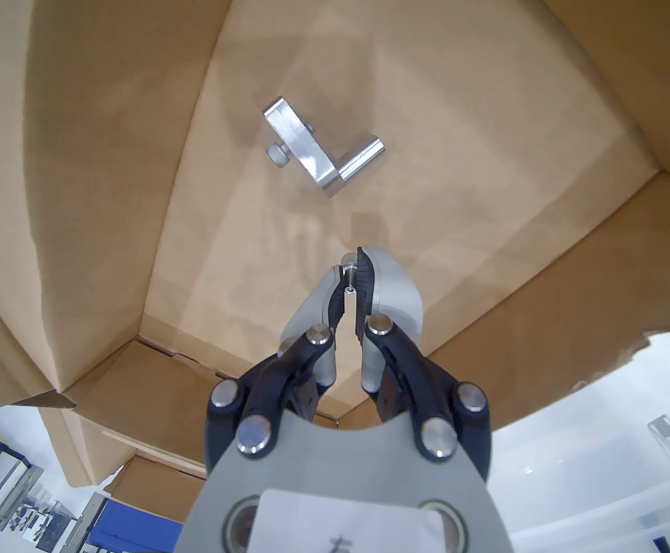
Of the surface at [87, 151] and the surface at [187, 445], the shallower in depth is the surface at [87, 151].
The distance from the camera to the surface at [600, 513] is 329 millimeters.
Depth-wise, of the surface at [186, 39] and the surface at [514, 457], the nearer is the surface at [186, 39].
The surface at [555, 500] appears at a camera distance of 339 millimeters.
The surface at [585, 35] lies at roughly 84 millimeters from the camera.
